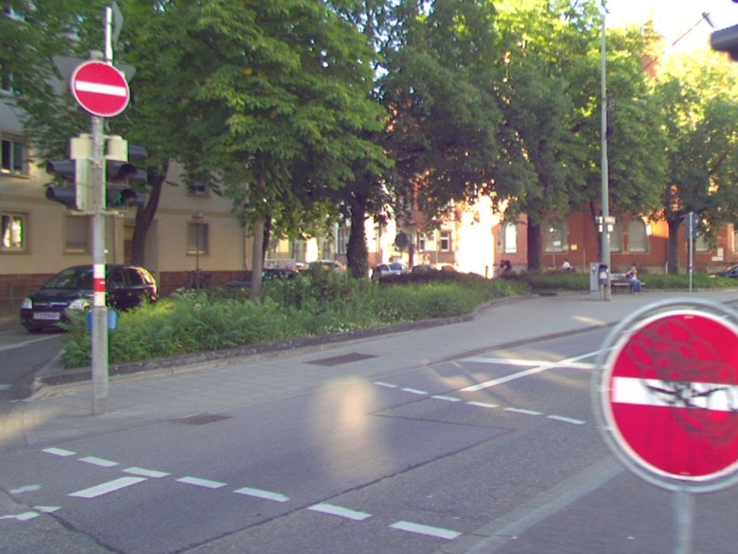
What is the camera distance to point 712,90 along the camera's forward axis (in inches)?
1342

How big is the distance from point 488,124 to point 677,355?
11.9 metres

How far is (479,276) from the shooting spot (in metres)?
23.2

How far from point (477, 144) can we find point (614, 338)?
33.7 feet

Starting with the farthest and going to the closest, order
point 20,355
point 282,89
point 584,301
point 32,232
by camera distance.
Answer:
point 32,232
point 584,301
point 282,89
point 20,355

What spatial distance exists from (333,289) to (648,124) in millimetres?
20998

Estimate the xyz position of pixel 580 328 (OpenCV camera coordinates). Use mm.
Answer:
(4461, 1062, 15115)

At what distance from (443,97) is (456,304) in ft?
21.7

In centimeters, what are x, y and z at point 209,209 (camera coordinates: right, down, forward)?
(-816, -345, 4035)

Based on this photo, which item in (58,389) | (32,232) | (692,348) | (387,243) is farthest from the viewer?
(387,243)

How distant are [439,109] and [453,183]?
5164 millimetres

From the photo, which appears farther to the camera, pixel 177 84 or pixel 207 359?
pixel 177 84

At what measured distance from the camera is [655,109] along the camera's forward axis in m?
29.5

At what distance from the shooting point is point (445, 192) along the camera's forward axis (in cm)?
2866

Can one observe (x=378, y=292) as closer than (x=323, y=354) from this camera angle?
No

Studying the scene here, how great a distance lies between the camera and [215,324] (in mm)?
12387

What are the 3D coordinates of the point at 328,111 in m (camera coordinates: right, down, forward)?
(-0.76, -3.20, 14.87)

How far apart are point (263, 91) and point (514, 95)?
1143 centimetres

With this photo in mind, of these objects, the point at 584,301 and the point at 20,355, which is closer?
the point at 20,355

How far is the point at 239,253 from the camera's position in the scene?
41.9 metres

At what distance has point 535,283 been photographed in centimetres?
2931

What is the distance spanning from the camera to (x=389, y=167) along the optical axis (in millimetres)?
20447

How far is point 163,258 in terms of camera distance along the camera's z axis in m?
38.3
